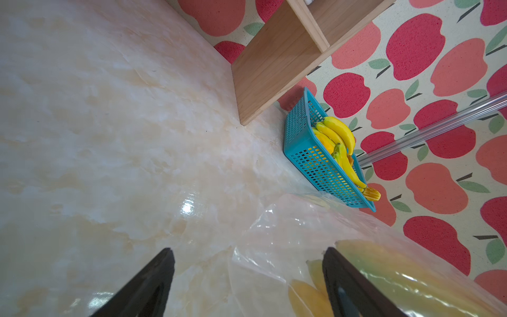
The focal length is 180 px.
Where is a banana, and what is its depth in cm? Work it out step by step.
Location: (333, 123)
Opposite edges: (328, 116), (354, 148)
Apparent size = sqrt((354 - 328)^2 + (148 - 116)^2) = 41 px
Real size ≈ 14.0 cm
Depth = focal length * real size / apparent size = 180 * 14.0 / 41 = 61.5 cm
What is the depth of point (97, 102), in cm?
20.3
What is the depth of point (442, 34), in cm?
50.0
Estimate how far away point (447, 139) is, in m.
0.69
